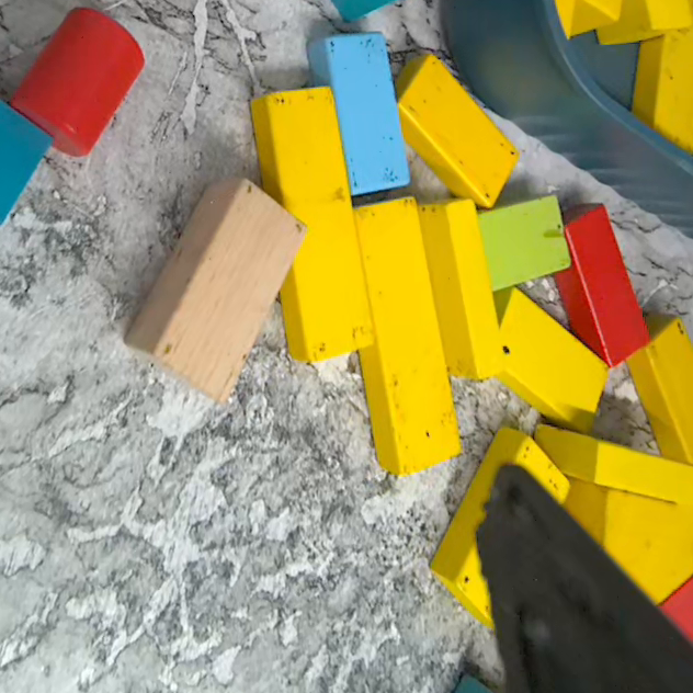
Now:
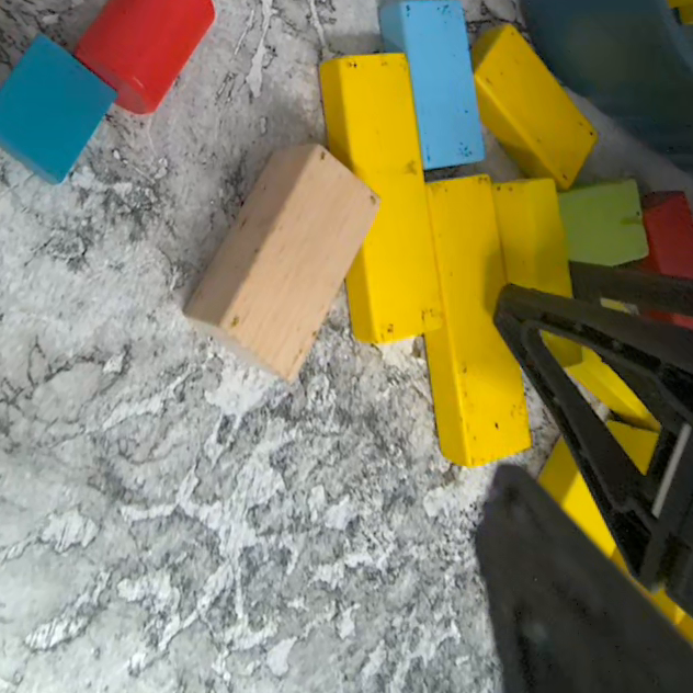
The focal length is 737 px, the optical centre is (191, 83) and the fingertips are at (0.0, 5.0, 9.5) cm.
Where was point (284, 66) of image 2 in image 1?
[217, 103]
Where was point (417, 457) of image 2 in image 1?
[354, 468]
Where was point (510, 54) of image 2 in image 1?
[432, 81]
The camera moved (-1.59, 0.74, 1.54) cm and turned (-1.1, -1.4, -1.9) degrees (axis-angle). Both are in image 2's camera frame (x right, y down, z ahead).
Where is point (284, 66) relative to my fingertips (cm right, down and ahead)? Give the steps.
Match in image 1: (217, 103)
Lens distortion: small
With the camera's turn undone = (217, 103) rotated by (1.1, 1.4, 1.9) degrees = (235, 90)
Parallax in x = 235 − 284 = -49 px
Pixels from centre = 235 − 191 = 44 px
Depth = (focal length × move right − pixels from centre × move ahead) / parallax = (737 × (-1.59) − 44 × 1.54) / (-49) = (-1171.83 − 67.76) / (-49) = -1239.59 / (-49) = 25.3 cm
Right of the camera = (x − centre x) × depth / focal length = (284 − 191) × 25.3 / 737 = 3.2 cm
Down from the camera = (y − centre y) × depth / focal length = (66 − 83) × 25.3 / 737 = -0.6 cm
Offset = (right, down, depth) − fingertips = (3.2, -0.6, 25.3) − (0.0, 5.0, 9.5) = (3.2, -5.6, 15.8) cm
If I closed now, would that point be between the fingertips? no
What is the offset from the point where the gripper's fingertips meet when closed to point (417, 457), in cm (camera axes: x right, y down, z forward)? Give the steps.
Match in image 1: (354, 468)
Lens distortion: small
With the camera's turn undone = (354, 468) rotated by (1.1, 1.4, 1.9) degrees = (359, 458)
Parallax in x = 359 − 417 = -58 px
Pixels from centre = 359 − 191 = 168 px
Depth = (focal length × move right − pixels from centre × move ahead) / parallax = (737 × (-1.59) − 168 × 1.54) / (-58) = (-1171.83 − 258.72) / (-58) = -1430.55 / (-58) = 24.7 cm
Right of the camera ≈ 7.6 cm
Down from the camera ≈ 11.7 cm
Offset = (right, down, depth) − fingertips = (7.6, 11.7, 24.7) − (0.0, 5.0, 9.5) = (7.6, 6.7, 15.2) cm
If I closed now, would that point be between the fingertips? no
